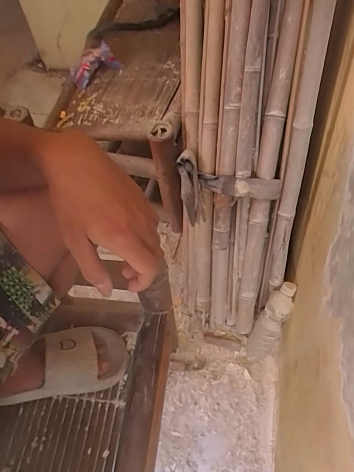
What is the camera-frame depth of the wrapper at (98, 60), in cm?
106.6
